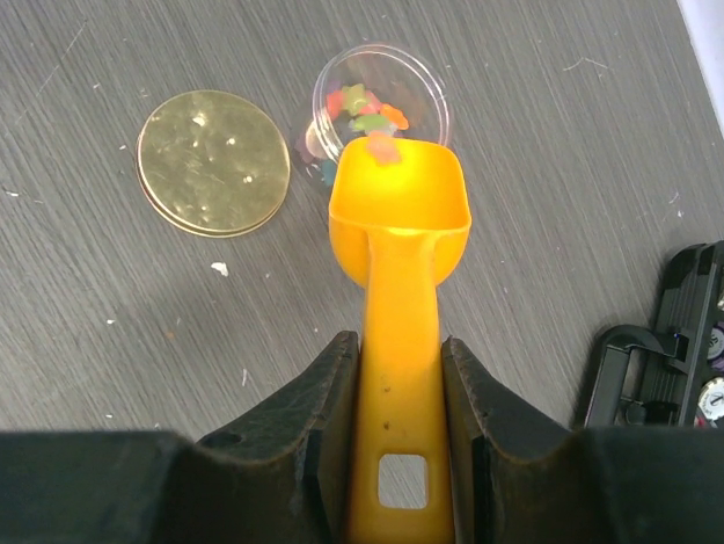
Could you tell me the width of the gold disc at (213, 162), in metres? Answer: 0.081 metres
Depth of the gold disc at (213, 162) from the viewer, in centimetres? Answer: 28.3 centimetres
